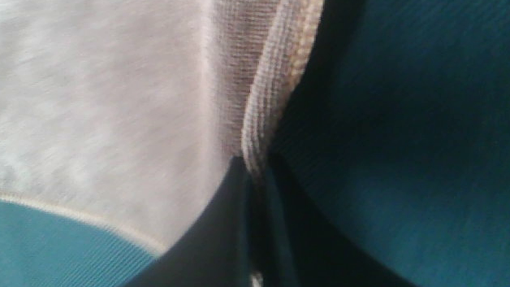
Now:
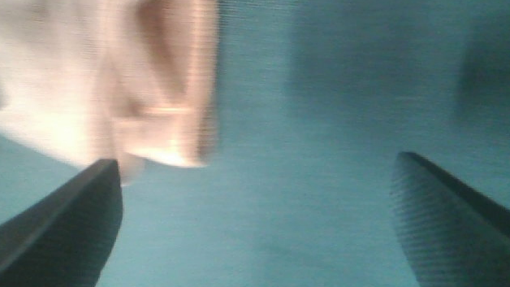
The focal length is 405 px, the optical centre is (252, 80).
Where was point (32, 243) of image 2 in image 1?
on the gripper
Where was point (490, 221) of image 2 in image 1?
on the gripper
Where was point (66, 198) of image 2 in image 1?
on the gripper
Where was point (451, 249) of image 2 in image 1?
on the gripper
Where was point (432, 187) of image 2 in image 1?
on the gripper
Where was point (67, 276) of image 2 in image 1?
on the gripper
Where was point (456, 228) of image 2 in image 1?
on the gripper
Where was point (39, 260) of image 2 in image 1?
on the gripper
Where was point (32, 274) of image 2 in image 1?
on the gripper
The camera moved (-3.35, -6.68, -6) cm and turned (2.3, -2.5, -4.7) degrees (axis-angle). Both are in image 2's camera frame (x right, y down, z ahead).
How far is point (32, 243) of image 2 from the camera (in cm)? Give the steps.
Match in image 1: it moves with the camera, so can't triangulate
Estimated depth ≈ 7.5 cm
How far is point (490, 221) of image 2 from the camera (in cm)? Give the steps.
Match in image 1: it moves with the camera, so can't triangulate
Estimated depth ≈ 8.0 cm
